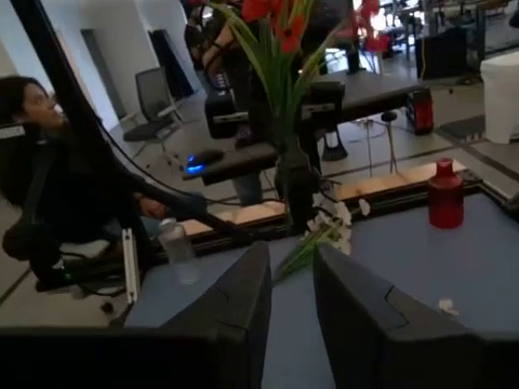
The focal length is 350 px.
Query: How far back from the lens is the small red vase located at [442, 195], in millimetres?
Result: 625mm.
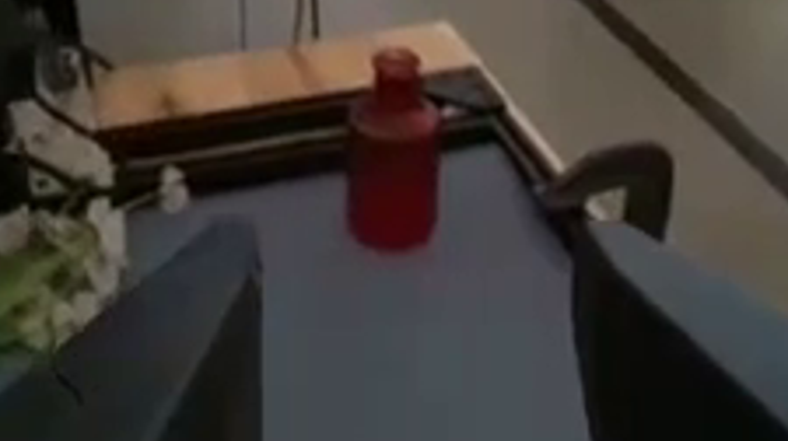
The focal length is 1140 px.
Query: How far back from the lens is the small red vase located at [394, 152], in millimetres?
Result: 698mm.
